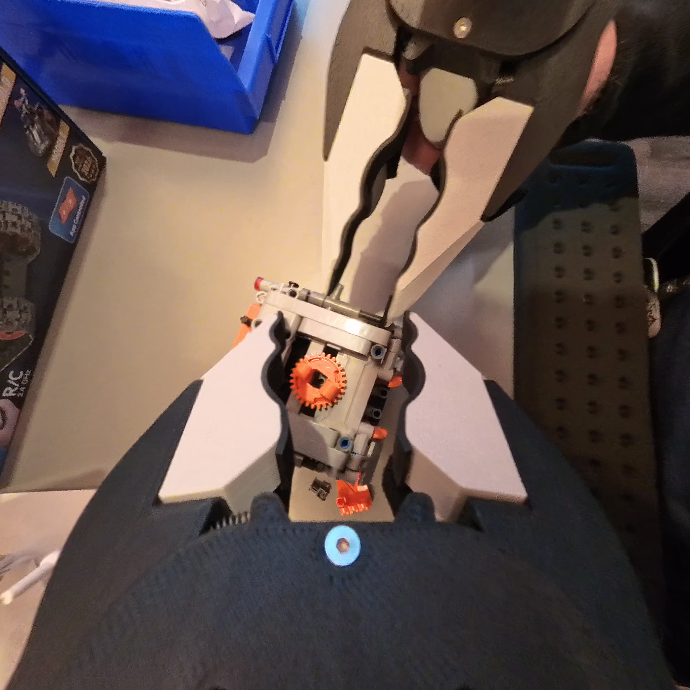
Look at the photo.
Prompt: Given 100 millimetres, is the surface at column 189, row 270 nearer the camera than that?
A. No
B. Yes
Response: A.

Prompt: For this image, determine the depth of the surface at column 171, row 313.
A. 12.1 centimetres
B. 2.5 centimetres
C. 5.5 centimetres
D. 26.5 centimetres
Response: D.

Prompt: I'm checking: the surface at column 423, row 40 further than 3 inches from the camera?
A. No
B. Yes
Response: B.

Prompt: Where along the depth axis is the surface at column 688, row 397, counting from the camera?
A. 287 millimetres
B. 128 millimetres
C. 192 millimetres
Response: C.

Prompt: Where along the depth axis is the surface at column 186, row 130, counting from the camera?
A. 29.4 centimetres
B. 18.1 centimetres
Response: A.

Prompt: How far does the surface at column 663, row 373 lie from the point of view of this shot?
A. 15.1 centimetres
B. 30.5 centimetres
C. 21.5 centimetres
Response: C.

